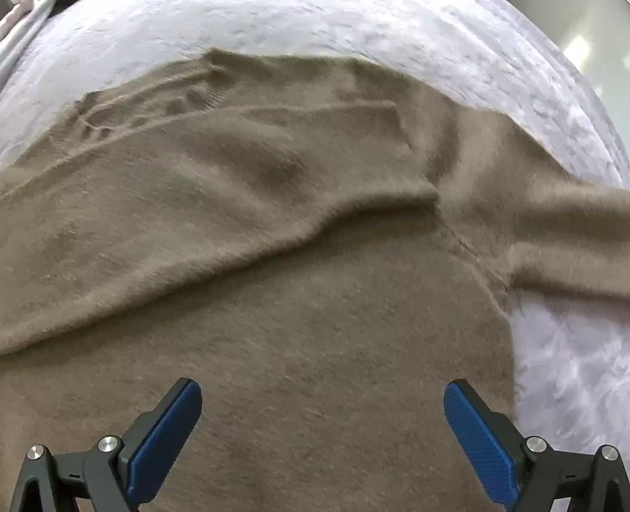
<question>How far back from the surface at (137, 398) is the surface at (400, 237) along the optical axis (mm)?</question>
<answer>About 46mm.</answer>
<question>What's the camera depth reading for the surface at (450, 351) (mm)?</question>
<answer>Depth: 151mm.</answer>
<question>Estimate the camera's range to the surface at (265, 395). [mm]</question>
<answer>136mm, roughly.</answer>
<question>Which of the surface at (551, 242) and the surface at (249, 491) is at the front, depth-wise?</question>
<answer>The nearer one is the surface at (249, 491).</answer>
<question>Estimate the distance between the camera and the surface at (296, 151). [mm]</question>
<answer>Maybe 188mm.</answer>
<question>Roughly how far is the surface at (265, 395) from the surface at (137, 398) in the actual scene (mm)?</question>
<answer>~73mm</answer>
